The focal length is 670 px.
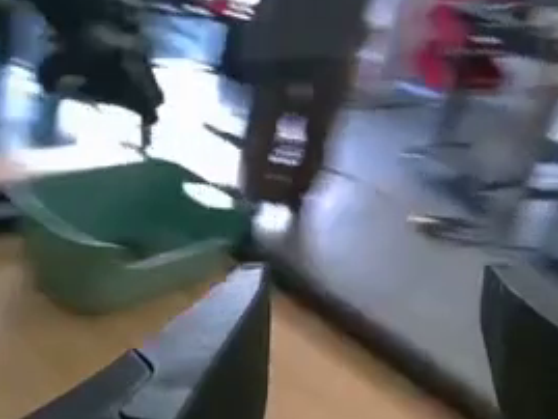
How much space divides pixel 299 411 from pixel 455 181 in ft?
10.814

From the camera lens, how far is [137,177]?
29.79 inches

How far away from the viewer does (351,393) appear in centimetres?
58.7

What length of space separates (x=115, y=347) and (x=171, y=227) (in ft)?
0.731

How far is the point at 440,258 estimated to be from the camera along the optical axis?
2.837 meters

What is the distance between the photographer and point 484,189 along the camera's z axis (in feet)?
11.287

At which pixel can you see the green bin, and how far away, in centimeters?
(133,227), 76.0 centimeters

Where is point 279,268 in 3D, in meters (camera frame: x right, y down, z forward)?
(0.002, 0.062, 0.725)

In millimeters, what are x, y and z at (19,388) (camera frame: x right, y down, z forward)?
(-189, 131, 511)

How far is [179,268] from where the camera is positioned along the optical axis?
2.204 feet

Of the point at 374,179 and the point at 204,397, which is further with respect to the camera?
the point at 374,179

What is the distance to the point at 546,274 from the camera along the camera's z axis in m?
2.881

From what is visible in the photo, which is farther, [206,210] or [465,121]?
[465,121]

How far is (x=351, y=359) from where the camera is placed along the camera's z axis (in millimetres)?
631

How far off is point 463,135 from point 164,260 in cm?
344.7

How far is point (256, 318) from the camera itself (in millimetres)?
90

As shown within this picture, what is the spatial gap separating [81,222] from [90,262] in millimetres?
142

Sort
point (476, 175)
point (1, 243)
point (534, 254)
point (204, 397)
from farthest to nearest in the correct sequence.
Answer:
1. point (476, 175)
2. point (534, 254)
3. point (1, 243)
4. point (204, 397)
